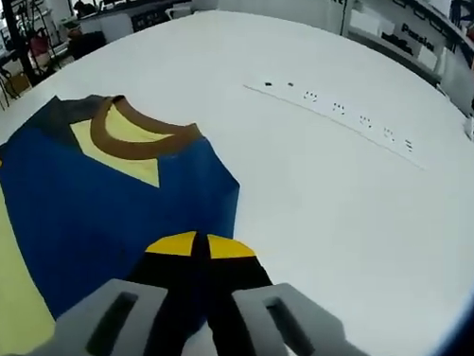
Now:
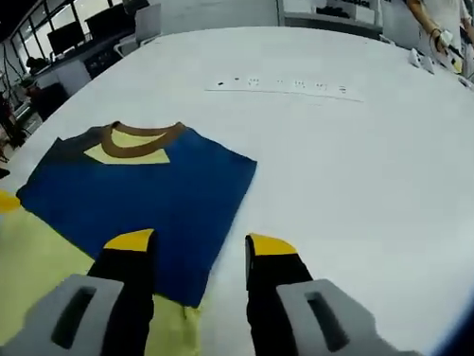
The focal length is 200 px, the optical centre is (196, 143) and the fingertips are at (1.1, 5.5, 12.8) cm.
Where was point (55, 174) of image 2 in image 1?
[34, 142]
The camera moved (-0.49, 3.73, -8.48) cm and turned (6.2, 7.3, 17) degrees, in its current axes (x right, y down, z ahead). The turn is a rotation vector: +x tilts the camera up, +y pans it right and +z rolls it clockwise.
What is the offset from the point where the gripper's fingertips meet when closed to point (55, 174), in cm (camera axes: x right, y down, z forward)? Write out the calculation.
Match in image 1: (34, 142)
Lens distortion: too large to triangulate
Estimated depth ≈ 25.3 cm
Right of the camera ≈ -22.1 cm
Down from the camera ≈ 4.9 cm
Offset = (right, down, depth) − fingertips = (-22.1, 4.9, 25.3) − (1.1, 5.5, 12.8) = (-23.2, -0.6, 12.5) cm
Between the fingers? no
